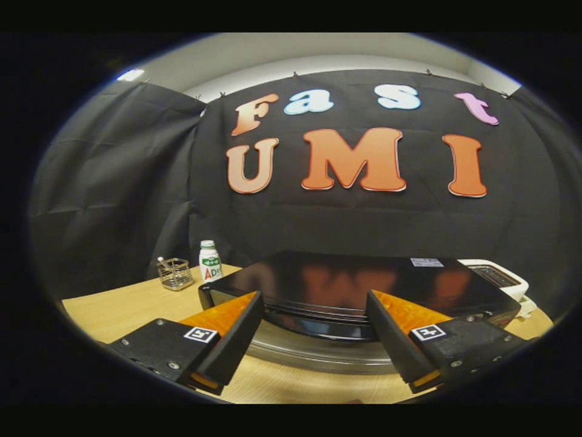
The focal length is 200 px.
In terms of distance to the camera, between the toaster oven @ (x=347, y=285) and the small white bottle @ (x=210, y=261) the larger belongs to the small white bottle.
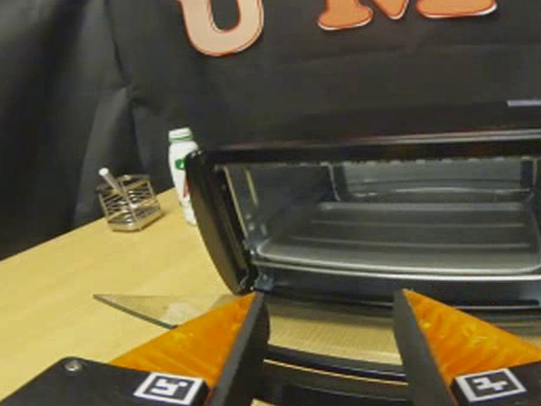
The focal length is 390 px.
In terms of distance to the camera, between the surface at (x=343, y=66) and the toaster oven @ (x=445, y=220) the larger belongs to the surface at (x=343, y=66).
